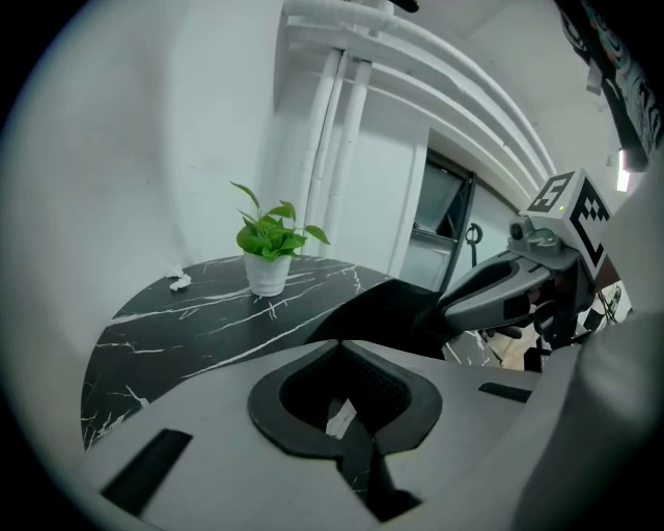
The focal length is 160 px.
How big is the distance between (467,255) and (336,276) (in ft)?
6.300

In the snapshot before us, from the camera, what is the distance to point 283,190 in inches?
35.49

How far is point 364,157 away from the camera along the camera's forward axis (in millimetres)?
913

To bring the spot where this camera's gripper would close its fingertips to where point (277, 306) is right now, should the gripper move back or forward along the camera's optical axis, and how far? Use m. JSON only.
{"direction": "forward", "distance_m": 0.190}

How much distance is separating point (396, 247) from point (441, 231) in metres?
1.048

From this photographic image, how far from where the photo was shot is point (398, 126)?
0.869 meters

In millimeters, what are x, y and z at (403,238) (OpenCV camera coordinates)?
(524, -208, 1148)

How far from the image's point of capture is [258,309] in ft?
0.910

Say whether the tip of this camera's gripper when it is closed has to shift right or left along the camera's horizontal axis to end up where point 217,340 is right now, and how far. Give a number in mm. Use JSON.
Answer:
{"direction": "left", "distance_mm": 179}

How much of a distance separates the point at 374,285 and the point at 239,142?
31.47 inches

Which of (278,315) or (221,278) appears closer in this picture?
(278,315)

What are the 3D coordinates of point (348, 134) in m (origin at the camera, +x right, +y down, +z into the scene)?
(0.069, -0.700, 0.697)

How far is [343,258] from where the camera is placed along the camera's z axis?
1.090 meters

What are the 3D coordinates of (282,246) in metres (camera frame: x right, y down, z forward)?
(-0.101, -0.036, 0.294)

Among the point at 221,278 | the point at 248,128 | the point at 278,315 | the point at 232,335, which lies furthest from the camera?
the point at 248,128

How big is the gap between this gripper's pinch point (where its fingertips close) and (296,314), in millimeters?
201

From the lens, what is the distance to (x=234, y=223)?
652 millimetres

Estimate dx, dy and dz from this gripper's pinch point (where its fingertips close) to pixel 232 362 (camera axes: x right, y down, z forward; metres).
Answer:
(-0.139, 0.072, 0.051)

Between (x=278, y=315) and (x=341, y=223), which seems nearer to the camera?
(x=278, y=315)

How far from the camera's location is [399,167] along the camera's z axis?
0.975 meters

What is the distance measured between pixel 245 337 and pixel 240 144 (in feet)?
2.506

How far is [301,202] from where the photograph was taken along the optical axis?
0.780 m

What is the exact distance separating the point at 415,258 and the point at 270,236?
1.634 metres

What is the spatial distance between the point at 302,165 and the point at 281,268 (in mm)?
666

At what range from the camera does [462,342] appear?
25.8cm

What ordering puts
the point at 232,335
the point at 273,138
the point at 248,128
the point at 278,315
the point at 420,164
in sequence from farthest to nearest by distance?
the point at 420,164 → the point at 273,138 → the point at 248,128 → the point at 278,315 → the point at 232,335

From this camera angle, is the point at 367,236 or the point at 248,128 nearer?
the point at 248,128
